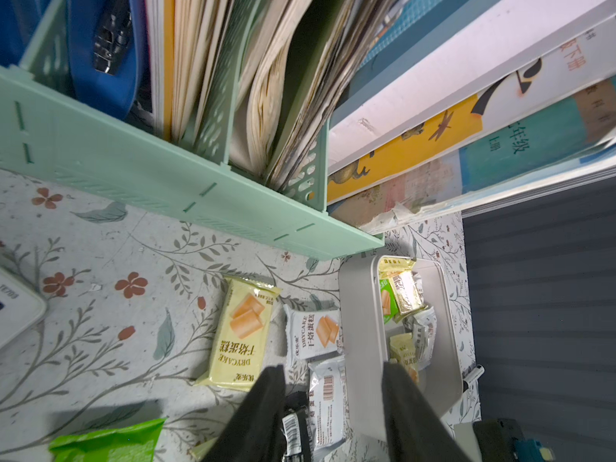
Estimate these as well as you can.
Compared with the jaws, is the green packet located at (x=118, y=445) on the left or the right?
Horizontally, the green packet located at (x=118, y=445) is offset from the gripper to the left.
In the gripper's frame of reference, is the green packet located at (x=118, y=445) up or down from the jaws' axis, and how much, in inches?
The up/down move of the end effector in its own frame that lines it up with the green packet located at (x=118, y=445) is 3.3 in down.
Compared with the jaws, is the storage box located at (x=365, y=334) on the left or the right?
Horizontally, the storage box located at (x=365, y=334) is offset from the gripper to the right.
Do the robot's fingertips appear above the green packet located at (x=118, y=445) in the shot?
Yes.
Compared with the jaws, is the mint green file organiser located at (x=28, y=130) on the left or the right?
Horizontally, the mint green file organiser located at (x=28, y=130) is offset from the gripper to the left.
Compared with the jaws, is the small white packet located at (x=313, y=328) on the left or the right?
Horizontally, the small white packet located at (x=313, y=328) is offset from the gripper to the left.
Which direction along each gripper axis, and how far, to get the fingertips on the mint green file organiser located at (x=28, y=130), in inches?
In the gripper's own frame, the offset from the fingertips to the mint green file organiser located at (x=28, y=130) is 5.5 in left, 2.9 in up and 2.6 in forward.
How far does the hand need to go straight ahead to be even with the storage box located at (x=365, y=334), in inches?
Moving straight along its axis, the tool tip reaches the level of the storage box located at (x=365, y=334) after 5.7 in.
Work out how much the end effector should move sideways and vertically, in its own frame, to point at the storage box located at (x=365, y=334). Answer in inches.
To line the gripper up with the storage box located at (x=365, y=334) in its own frame, it should move 1.6 in right and 5.4 in down.
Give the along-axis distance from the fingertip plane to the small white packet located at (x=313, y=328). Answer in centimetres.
The small white packet located at (x=313, y=328) lies ahead of the gripper tips, along the gripper axis, by 12.9 cm.
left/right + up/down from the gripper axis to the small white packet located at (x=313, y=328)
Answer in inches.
To center the small white packet located at (x=313, y=328) on the tool axis, the gripper moves 0.6 in left and 4.4 in down.
